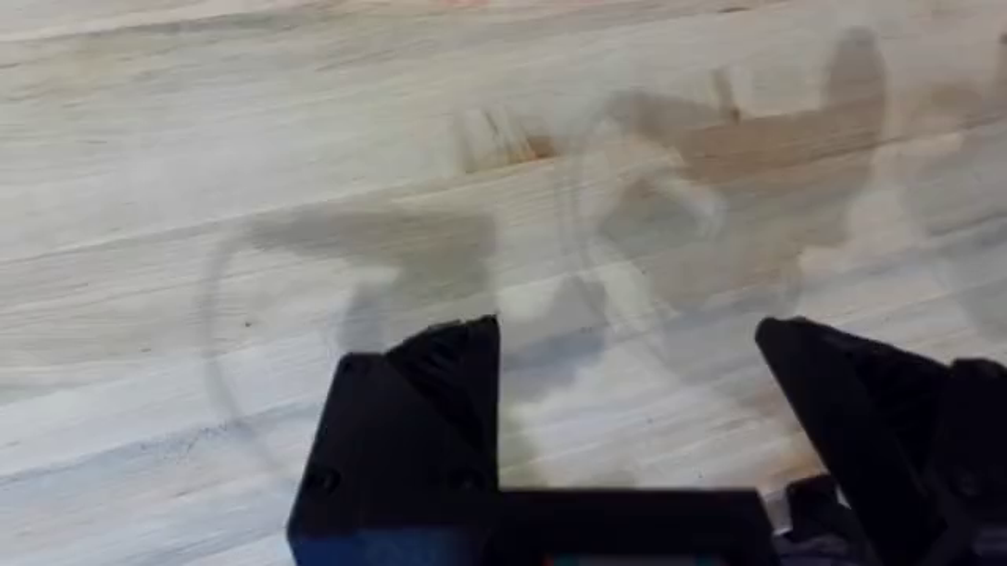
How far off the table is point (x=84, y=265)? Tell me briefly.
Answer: Its height is 0.0 cm.
